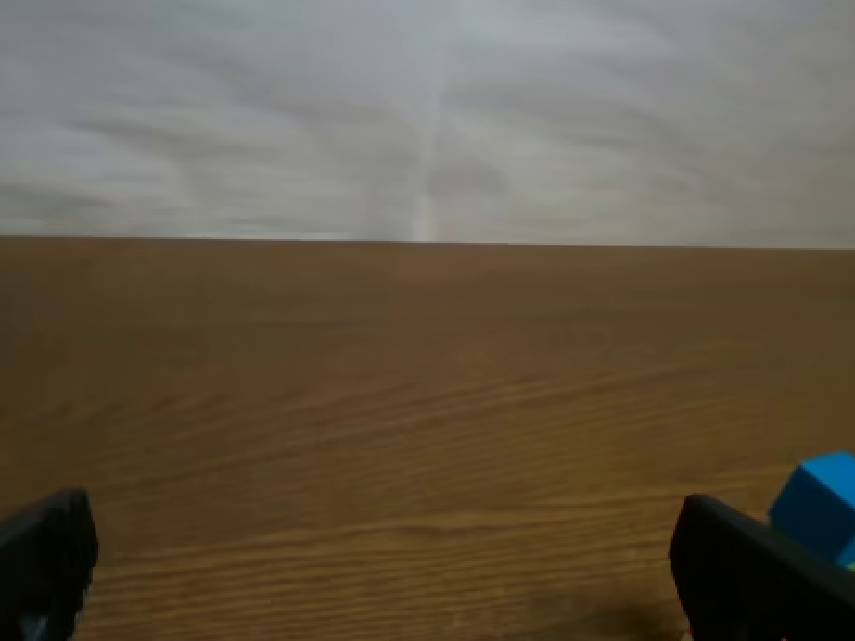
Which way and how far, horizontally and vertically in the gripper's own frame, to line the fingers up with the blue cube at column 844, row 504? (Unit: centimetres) right 16.8 cm / down 9.0 cm
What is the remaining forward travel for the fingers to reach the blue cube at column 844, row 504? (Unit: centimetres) about 10.7 cm
